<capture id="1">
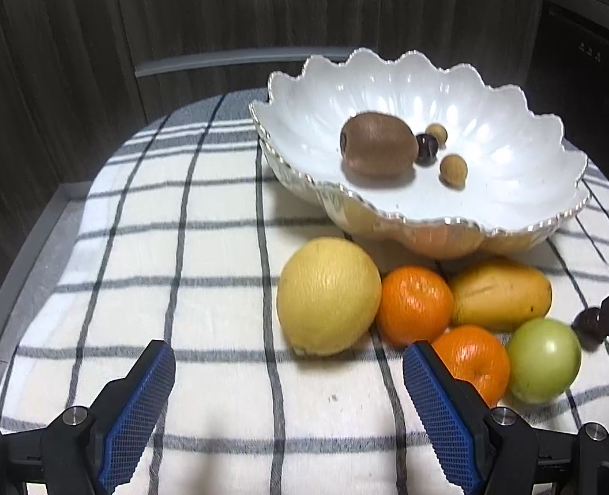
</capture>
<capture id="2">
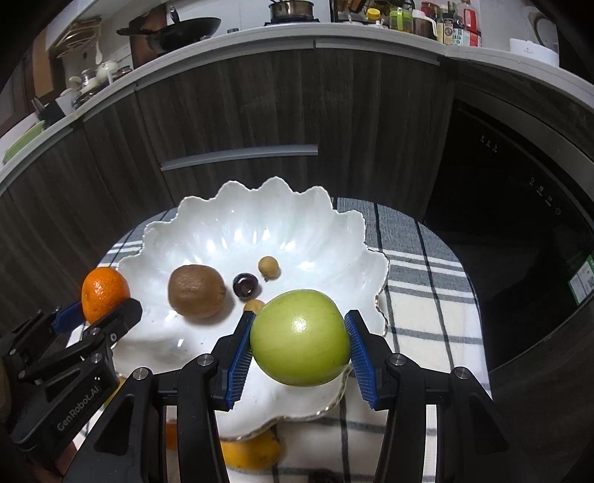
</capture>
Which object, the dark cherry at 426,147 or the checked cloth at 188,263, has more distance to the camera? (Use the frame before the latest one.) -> The dark cherry.
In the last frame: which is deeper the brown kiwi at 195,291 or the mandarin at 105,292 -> The brown kiwi.
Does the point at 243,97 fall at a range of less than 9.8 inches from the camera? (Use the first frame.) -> No.
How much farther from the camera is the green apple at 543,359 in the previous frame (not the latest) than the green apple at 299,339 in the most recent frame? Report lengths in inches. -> 2.3 inches.
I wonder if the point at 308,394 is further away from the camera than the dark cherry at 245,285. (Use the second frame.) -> No.
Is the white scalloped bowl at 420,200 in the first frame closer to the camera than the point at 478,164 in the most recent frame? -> Yes.
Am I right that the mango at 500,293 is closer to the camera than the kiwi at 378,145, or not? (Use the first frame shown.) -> Yes.
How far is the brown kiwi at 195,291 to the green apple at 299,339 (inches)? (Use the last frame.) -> 6.0 inches.
